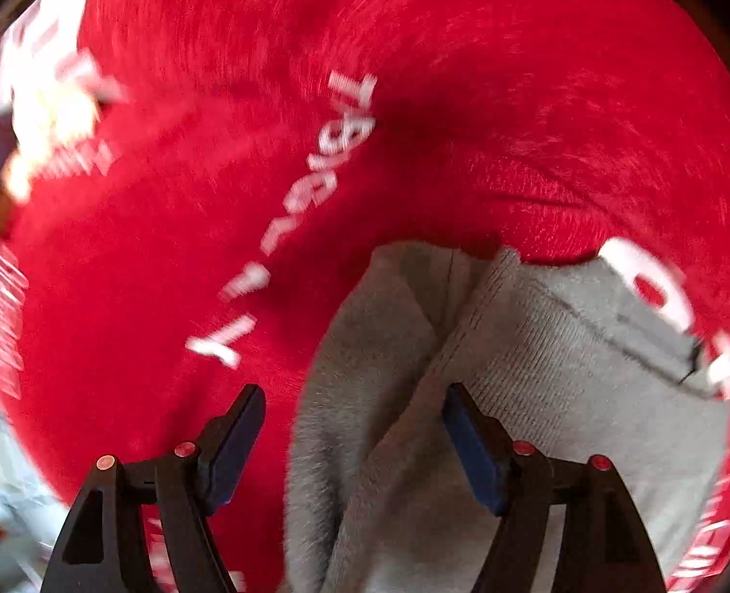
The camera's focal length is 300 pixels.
the grey garment seen at (531, 369) z-depth	10 centimeters.
pixel of the red cover	(215, 174)
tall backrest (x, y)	Not found.
point (378, 120) depth estimate	16 centimeters.
camera depth of point (542, 376)	10 centimeters.
